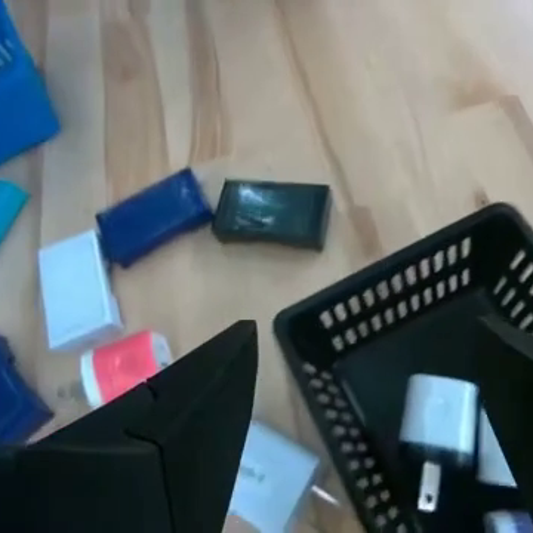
**Question:** depth from camera for the white charger block at [82, 308]
**Answer:** 25.3 centimeters

**Question:** How much more forward travel do the fingers need to be level with the black basket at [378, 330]?
**Answer:** 11.1 centimeters

**Question:** Checking alignment with the white charger block at [82, 308]: does the arm go left or right?
**Answer:** left

